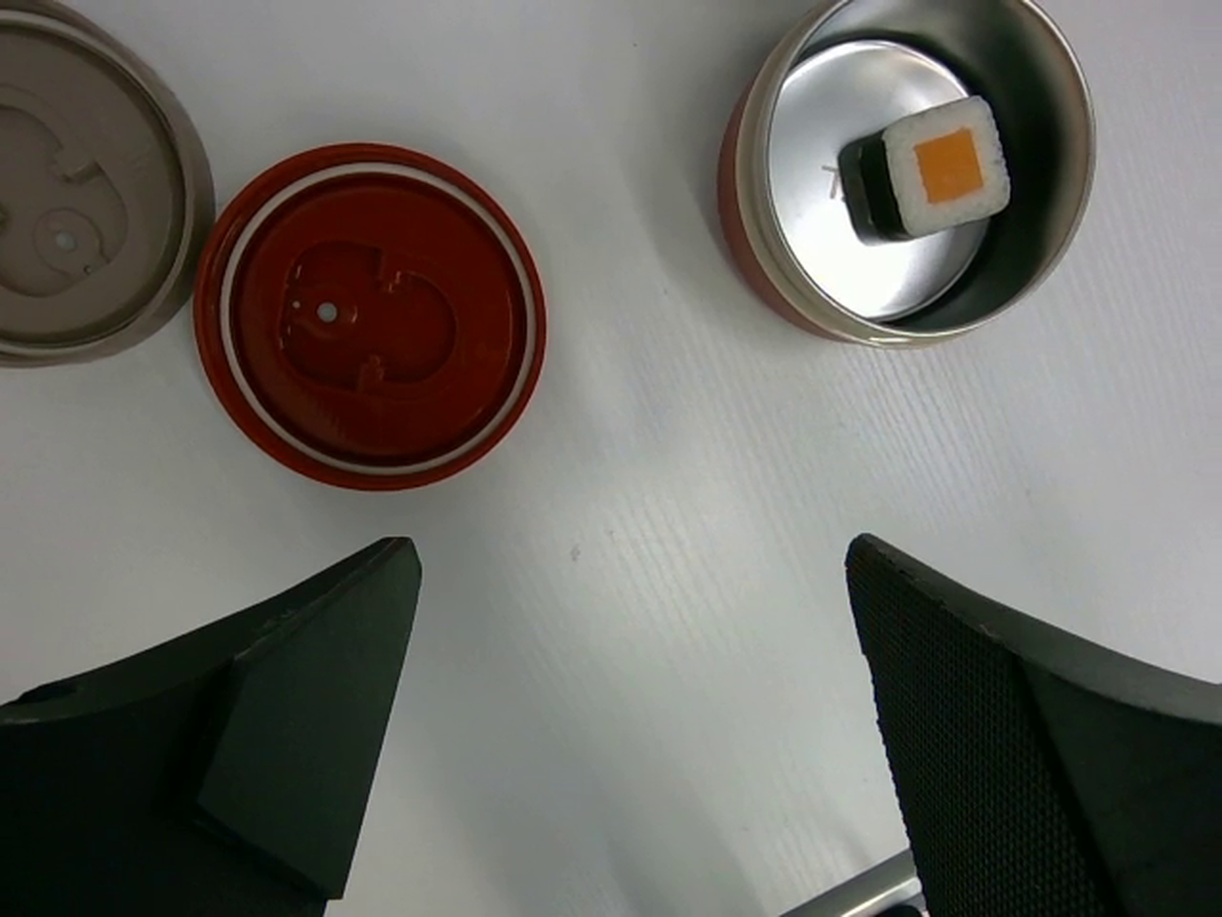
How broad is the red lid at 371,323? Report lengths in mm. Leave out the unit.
117
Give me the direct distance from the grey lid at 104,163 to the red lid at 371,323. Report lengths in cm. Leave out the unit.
9.9
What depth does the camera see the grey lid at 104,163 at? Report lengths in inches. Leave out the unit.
9.7
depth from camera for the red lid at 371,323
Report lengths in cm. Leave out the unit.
26.6
